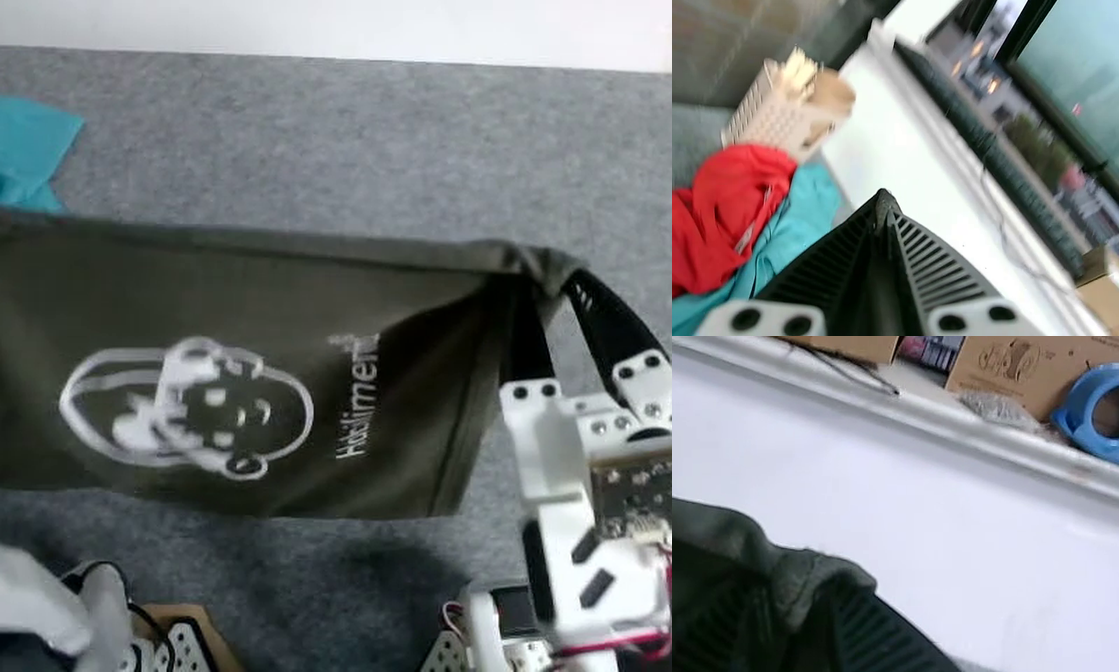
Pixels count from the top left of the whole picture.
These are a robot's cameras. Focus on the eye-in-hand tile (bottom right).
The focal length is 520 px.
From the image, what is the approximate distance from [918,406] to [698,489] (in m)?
0.264

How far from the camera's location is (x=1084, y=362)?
574mm

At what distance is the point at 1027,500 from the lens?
1.915 ft

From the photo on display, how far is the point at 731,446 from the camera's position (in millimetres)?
554

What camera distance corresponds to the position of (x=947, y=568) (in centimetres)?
62.3

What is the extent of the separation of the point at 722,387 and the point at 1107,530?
0.446 m

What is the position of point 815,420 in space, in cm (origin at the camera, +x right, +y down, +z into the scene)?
(-8.3, -8.8, 54.1)

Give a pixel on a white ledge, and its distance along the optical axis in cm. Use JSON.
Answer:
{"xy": [929, 397], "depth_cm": 54.2}

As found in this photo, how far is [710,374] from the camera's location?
52.1 centimetres

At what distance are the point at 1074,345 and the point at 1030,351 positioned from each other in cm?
4.5

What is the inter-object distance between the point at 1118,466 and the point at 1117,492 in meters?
0.028

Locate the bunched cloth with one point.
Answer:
(791, 575)

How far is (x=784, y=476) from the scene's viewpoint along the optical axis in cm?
57.0

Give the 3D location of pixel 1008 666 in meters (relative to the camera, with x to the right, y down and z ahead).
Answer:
(0.141, 0.205, 0.685)

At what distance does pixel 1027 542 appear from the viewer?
60.7cm

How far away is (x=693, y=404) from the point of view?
53.4cm
